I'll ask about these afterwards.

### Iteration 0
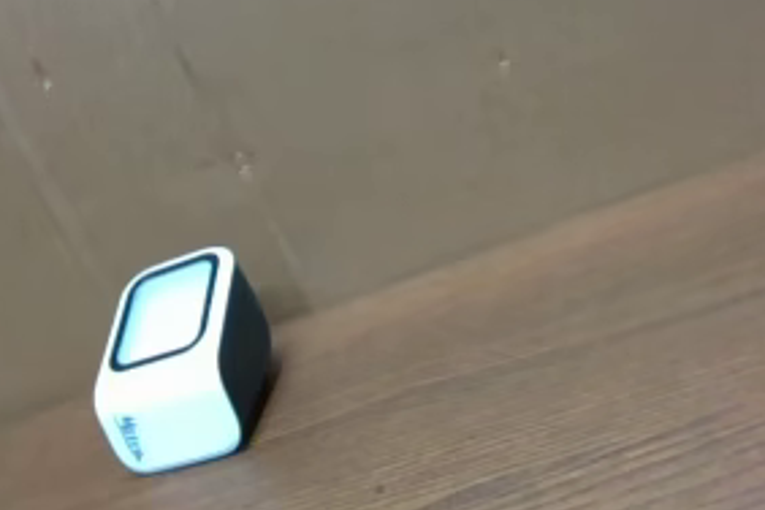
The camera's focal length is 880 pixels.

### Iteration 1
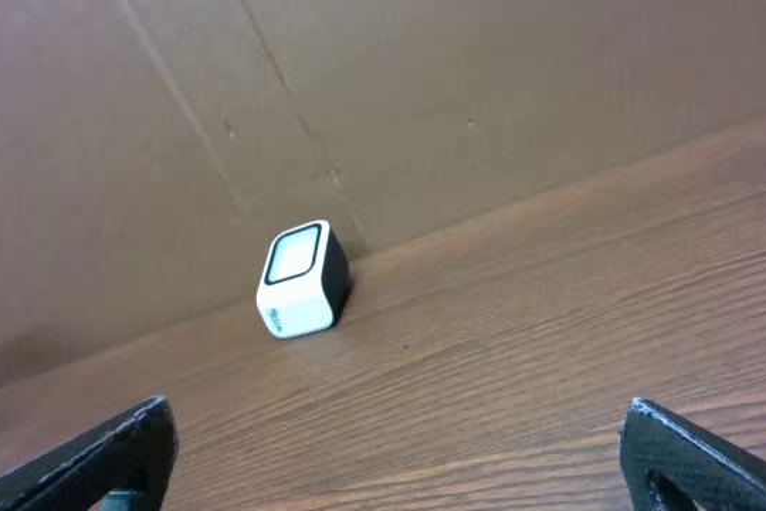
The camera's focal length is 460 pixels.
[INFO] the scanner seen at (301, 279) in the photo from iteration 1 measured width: 11.5 cm
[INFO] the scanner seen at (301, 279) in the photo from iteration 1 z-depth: 51.9 cm
